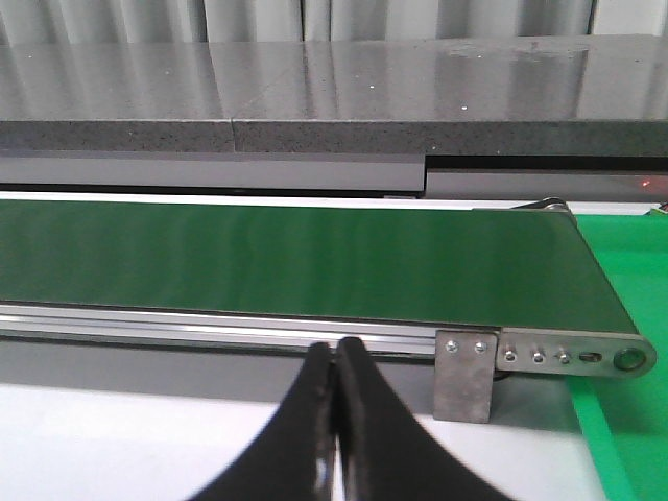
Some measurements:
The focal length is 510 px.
**Question:** Would you need to subtract from the metal bracket's x-coordinate to reach the centre's x?
**Answer:** yes

**Question:** Were the metal bracket dragged directly away from the gripper, would it drift right or left in this view?
**Answer:** right

